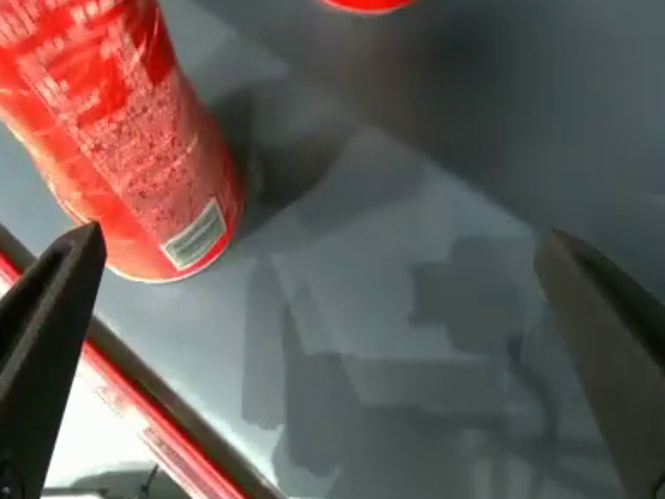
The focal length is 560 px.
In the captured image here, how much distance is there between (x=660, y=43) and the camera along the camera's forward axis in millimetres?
268

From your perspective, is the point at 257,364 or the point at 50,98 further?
the point at 257,364

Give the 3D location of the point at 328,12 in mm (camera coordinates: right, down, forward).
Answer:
(-2, -116, 276)

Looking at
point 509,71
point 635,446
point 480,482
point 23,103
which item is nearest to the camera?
point 635,446

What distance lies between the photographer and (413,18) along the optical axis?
0.274 metres

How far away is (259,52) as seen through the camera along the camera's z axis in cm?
26.8

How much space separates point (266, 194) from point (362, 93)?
2.61 inches

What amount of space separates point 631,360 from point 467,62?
0.659 ft

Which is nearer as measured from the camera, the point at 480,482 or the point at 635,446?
the point at 635,446

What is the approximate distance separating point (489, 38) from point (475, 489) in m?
0.198

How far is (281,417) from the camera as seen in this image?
209 millimetres

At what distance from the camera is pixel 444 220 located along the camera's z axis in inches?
9.34

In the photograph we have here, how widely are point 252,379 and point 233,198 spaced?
0.235ft

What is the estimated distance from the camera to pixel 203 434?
0.208m

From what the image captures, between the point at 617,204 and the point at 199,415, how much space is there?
7.46 inches

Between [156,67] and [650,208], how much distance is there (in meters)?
0.204

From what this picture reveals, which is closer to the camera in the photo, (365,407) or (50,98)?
(50,98)

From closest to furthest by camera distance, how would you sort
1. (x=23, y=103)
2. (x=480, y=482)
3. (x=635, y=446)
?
(x=635, y=446)
(x=23, y=103)
(x=480, y=482)

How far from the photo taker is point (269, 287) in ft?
0.744

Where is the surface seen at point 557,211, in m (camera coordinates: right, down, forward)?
(0.093, -0.016, 0.239)

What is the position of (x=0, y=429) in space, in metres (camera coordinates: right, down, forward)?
(-0.047, 0.026, 0.075)

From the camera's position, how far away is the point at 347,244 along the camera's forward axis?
0.233m

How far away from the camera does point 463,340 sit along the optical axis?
0.220 metres
